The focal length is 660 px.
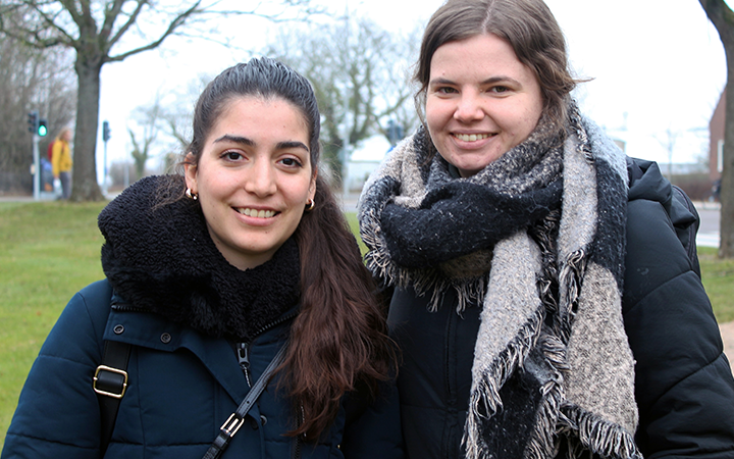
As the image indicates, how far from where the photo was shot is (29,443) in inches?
65.6

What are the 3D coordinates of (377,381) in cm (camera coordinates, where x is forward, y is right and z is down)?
(209, 3, 48)

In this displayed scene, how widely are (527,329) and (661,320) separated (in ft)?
1.09

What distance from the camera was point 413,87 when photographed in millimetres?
2386

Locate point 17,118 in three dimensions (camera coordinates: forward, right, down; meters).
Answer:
(31.22, -16.47, -5.22)

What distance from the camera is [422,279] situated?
2.06 metres

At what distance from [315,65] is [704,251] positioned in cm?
2530

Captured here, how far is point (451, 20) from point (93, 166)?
51.2 ft

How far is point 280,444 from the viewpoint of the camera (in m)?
1.87

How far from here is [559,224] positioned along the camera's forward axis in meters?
1.88

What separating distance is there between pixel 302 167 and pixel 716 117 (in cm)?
4286

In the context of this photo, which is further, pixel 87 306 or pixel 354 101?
pixel 354 101

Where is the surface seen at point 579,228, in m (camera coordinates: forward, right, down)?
(1.74, 0.57, 0.00)

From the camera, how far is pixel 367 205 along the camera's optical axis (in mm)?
2156

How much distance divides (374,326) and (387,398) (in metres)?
0.23

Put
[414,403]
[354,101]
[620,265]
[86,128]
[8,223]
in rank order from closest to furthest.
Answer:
1. [620,265]
2. [414,403]
3. [8,223]
4. [86,128]
5. [354,101]

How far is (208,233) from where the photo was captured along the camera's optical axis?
2010mm

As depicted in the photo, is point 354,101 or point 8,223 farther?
point 354,101

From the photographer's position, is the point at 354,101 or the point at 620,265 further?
the point at 354,101

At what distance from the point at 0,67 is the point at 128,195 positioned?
31222 millimetres

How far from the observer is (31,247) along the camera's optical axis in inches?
430

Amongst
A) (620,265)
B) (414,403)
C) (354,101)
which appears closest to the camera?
(620,265)

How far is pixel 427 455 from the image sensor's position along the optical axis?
2006mm
